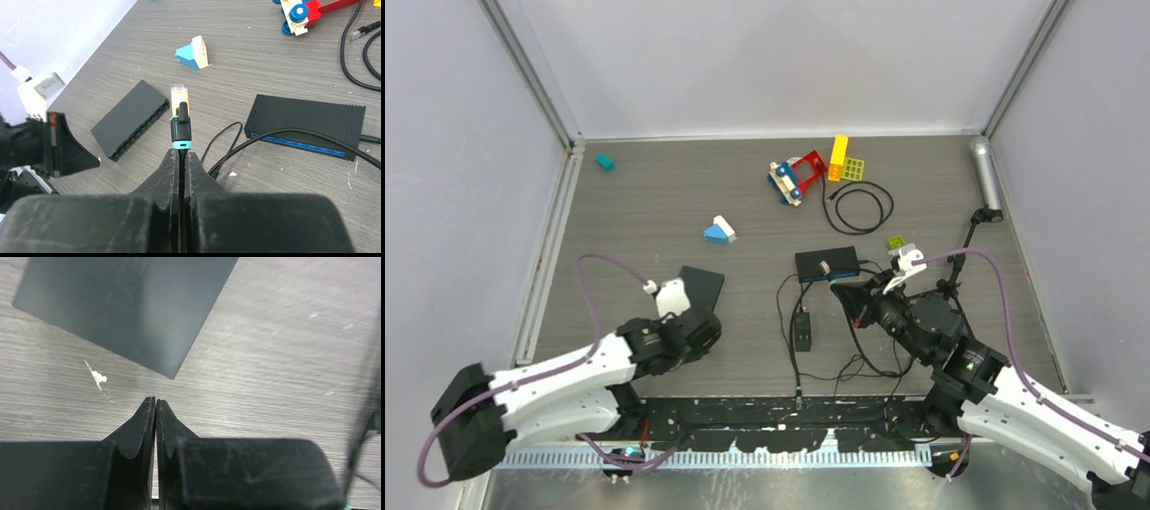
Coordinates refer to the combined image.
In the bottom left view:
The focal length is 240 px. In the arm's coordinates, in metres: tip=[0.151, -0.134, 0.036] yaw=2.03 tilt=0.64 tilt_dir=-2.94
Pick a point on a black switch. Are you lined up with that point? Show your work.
Black switch: pixel (128, 296)
Where the gripper would land if it went straight down: (146, 389)
Error right in the picture ≈ -0.012 m
Error up in the picture ≈ 0.066 m
Picture right, in the arm's axes = (cos(yaw), sin(yaw)) = (cos(2.03), sin(2.03)) = (-0.443, 0.896)
Picture up, in the arm's axes = (-sin(yaw), cos(yaw)) = (-0.896, -0.443)
Move = error right * picture right + error up * picture up = -0.012 * (-0.443, 0.896) + 0.066 * (-0.896, -0.443) = (-0.054, -0.040) m
New position = tip + move = (0.151, -0.134) + (-0.054, -0.040) = (0.097, -0.174) m
Distance to move = sqrt((-0.054)^2 + (-0.040)^2) = 0.067 m
Lined up (within 0.02 m)? 0.067 >= 0.02, so no
